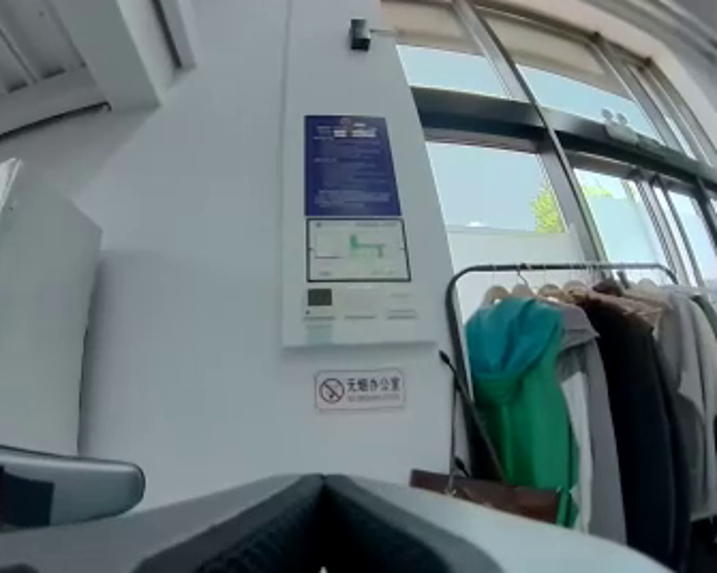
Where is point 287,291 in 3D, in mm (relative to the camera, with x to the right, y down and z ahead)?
(-191, 13, 861)

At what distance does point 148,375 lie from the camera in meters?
0.75

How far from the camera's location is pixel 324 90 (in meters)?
1.21

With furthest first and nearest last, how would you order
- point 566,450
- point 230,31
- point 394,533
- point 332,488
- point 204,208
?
point 230,31
point 204,208
point 566,450
point 332,488
point 394,533

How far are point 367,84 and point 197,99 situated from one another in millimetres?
700

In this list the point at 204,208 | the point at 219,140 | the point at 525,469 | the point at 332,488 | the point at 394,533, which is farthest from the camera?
the point at 219,140

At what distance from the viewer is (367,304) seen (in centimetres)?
87.8

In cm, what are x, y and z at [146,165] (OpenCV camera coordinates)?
(-75.8, -46.0, 100.7)

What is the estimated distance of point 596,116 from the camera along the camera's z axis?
7.171 ft

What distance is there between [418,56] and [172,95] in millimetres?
1743

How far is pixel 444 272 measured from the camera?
0.95m

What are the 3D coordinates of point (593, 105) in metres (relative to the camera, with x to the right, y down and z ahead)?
(1.973, -1.523, 2.268)

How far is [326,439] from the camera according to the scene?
77.0 centimetres

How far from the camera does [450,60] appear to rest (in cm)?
213.6

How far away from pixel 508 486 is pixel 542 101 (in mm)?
2500

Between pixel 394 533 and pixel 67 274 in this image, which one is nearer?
pixel 394 533

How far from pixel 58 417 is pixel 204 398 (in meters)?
0.37

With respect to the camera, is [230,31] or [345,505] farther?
[230,31]

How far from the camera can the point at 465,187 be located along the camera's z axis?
1.63 m

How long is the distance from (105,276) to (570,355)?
1.30 metres

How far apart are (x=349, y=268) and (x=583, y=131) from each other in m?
1.98

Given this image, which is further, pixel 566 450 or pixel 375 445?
pixel 375 445

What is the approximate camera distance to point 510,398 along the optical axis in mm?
805
